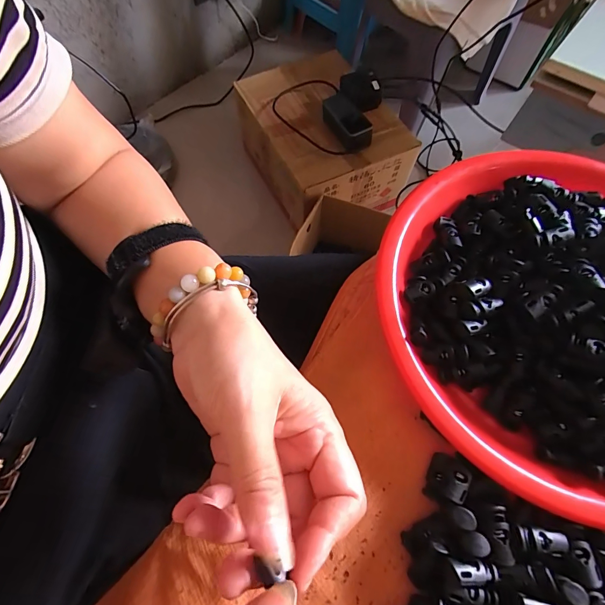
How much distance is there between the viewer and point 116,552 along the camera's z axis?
0.27 m

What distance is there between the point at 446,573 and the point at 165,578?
0.16m

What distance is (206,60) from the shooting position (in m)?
1.08

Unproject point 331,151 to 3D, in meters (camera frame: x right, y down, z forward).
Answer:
(0.058, -0.315, 0.720)

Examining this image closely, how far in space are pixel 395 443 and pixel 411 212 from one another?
6.65 inches

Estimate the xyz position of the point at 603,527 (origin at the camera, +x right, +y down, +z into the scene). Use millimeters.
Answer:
(160, 119, 207)

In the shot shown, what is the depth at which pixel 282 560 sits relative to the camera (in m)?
0.14

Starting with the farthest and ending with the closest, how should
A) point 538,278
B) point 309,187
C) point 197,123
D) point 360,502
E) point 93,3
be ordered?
point 197,123
point 93,3
point 309,187
point 538,278
point 360,502

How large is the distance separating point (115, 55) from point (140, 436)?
102.7cm

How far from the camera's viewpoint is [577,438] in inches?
8.85

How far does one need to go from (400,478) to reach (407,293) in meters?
0.12

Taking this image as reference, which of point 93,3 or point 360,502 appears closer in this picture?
point 360,502

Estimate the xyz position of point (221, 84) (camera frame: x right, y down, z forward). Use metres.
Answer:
(-0.256, -0.692, 1.068)

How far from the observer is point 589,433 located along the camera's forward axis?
0.728ft

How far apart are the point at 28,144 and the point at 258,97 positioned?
0.73 metres

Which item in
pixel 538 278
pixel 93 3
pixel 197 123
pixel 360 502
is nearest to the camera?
pixel 360 502

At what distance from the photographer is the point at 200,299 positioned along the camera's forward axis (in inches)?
7.63

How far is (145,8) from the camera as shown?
0.85 meters

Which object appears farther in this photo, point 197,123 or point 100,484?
point 197,123

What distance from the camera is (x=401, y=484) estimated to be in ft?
0.76

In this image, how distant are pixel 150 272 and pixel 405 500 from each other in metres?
0.21

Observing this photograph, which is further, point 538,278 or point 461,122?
point 461,122

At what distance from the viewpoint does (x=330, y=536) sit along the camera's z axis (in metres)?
0.15
